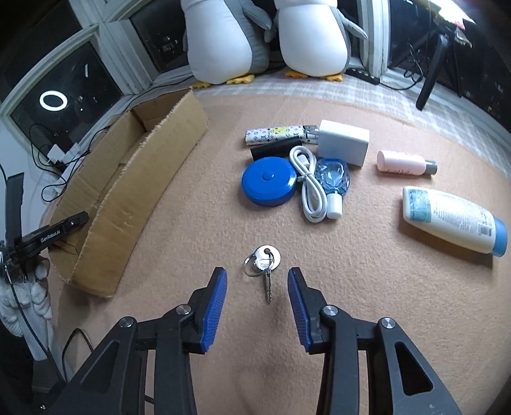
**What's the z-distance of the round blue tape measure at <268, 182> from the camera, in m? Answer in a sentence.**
The range from the camera to the round blue tape measure at <268, 182> is 0.167 m.

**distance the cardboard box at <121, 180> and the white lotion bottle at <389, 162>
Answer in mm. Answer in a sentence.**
The vector from the cardboard box at <121, 180> to the white lotion bottle at <389, 162> has a length of 244 mm.

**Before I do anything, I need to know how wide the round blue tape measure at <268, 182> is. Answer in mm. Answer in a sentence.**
To grasp the round blue tape measure at <268, 182>, the gripper must open about 48 mm.

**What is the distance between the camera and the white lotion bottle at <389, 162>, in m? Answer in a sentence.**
Measured from the camera, the white lotion bottle at <389, 162> is 0.146 m away.

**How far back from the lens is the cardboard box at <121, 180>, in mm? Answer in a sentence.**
The cardboard box at <121, 180> is at a depth of 144 mm.

